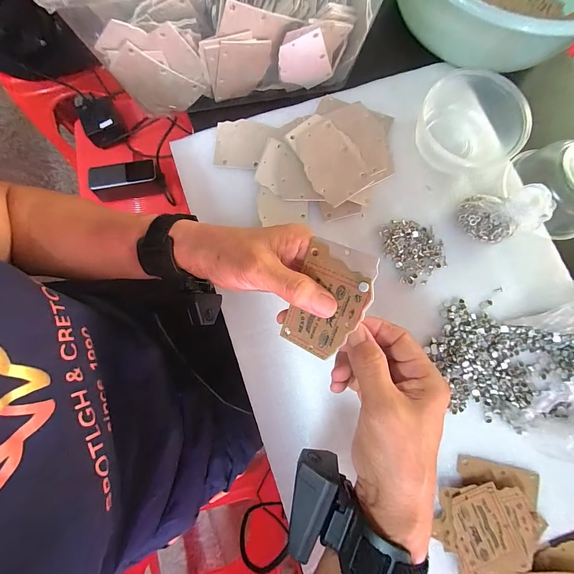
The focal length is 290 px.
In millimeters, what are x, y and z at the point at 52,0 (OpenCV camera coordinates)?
(-171, -209, 214)

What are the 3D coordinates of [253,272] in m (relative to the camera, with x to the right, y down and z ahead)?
(-0.024, -0.010, 0.205)

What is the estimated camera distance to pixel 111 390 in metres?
0.24

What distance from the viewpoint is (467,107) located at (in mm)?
332

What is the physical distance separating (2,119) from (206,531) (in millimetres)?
1779

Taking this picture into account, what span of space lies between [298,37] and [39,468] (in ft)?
1.30

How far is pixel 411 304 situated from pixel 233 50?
31.4 cm

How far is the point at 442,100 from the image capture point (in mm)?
335

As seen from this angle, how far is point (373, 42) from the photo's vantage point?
42.5 cm

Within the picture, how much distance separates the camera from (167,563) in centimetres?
91.5

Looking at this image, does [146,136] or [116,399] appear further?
[146,136]

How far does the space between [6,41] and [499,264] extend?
3.230 feet

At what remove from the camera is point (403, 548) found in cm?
17.7

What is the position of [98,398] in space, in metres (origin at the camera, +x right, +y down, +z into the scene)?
(-0.143, 0.084, 0.222)

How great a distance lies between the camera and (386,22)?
40.4cm

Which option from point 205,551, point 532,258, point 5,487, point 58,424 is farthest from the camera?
point 205,551

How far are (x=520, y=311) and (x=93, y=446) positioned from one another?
0.41 meters

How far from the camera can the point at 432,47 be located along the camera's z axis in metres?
0.37

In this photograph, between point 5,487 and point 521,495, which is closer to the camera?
point 5,487

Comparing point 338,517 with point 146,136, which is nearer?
point 338,517

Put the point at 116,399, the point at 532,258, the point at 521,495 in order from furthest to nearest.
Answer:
the point at 532,258 → the point at 521,495 → the point at 116,399

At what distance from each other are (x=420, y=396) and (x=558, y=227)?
29.1 centimetres

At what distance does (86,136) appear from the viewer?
24.23 inches
